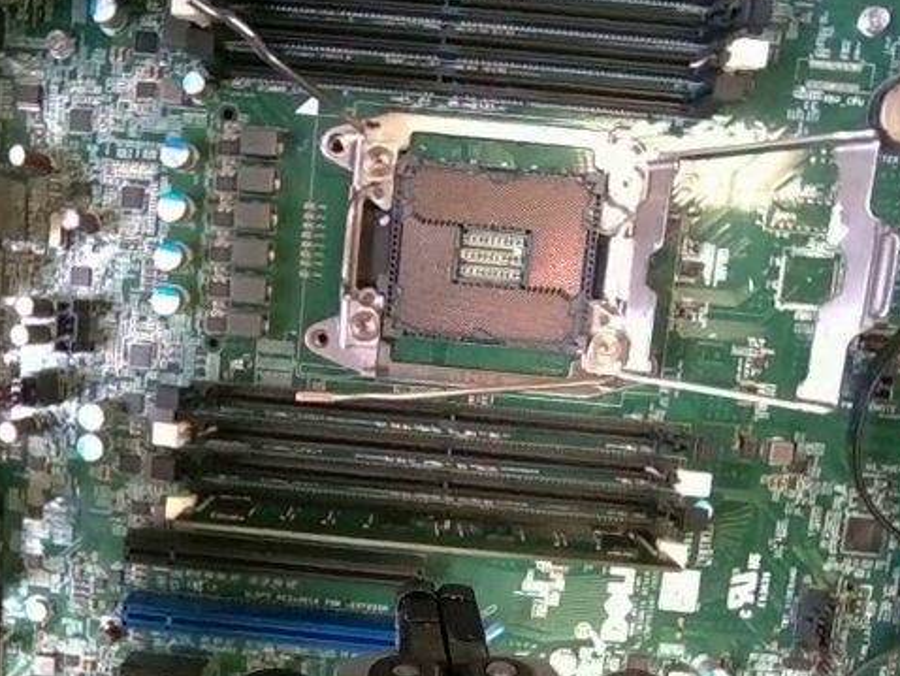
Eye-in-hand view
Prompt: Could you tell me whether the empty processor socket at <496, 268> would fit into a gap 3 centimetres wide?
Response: No

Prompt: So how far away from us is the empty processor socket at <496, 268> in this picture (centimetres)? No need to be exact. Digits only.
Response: 21

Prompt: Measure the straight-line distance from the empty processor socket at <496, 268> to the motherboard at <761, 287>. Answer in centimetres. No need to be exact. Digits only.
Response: 8

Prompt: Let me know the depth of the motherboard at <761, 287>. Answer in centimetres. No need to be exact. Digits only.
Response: 21

